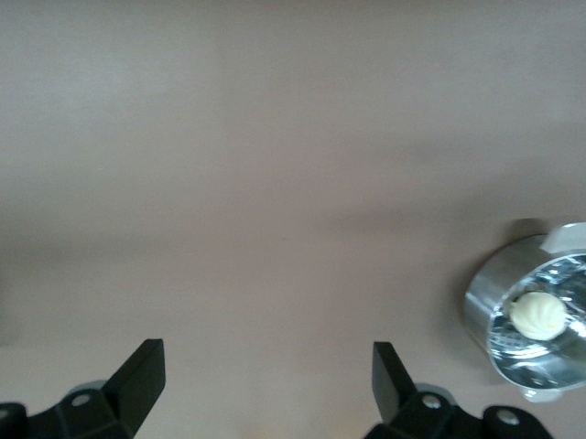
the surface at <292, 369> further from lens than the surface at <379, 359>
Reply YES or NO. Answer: YES.
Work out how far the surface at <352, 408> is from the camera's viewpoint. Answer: The depth at the surface at <352, 408> is 652 millimetres.
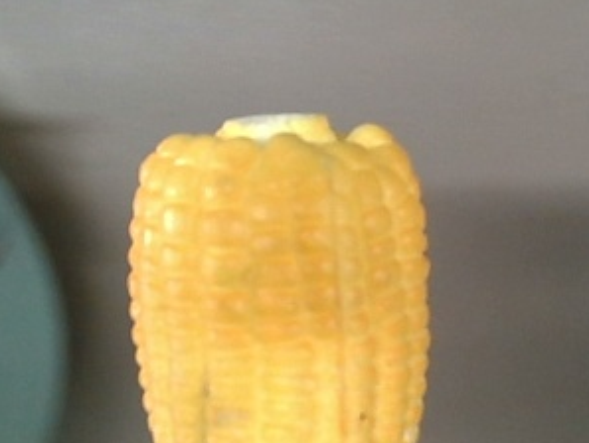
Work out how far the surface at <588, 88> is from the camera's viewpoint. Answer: The depth at the surface at <588, 88> is 322 millimetres.
